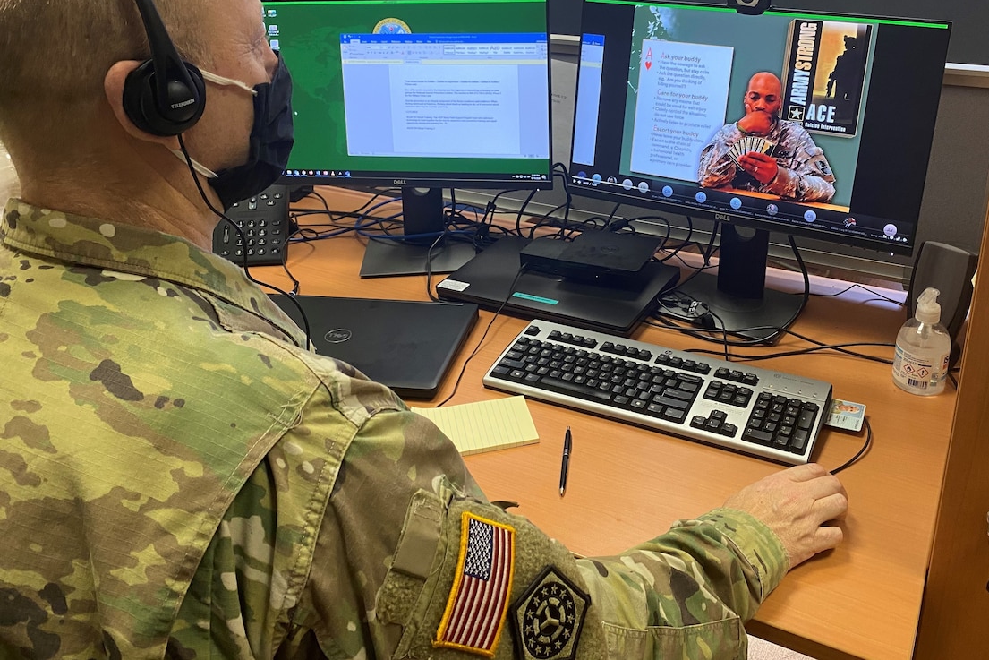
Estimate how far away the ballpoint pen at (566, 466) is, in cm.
104.3
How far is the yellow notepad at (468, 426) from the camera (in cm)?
110.5
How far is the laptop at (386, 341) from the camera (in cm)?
128.4
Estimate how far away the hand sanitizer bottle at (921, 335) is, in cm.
116.7
